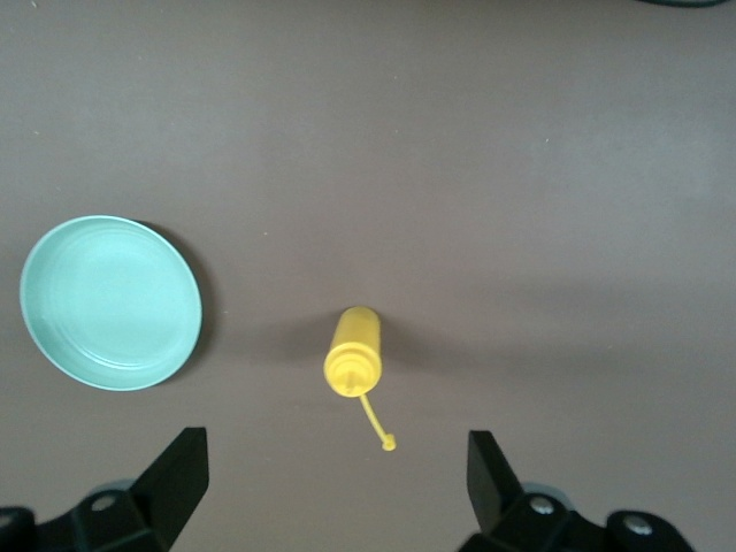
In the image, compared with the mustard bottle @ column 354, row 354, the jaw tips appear lower.
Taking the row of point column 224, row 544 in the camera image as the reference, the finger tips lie above it.
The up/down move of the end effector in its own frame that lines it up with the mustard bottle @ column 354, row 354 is 26 mm down.
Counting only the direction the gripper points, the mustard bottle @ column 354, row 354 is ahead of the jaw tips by 199 mm.
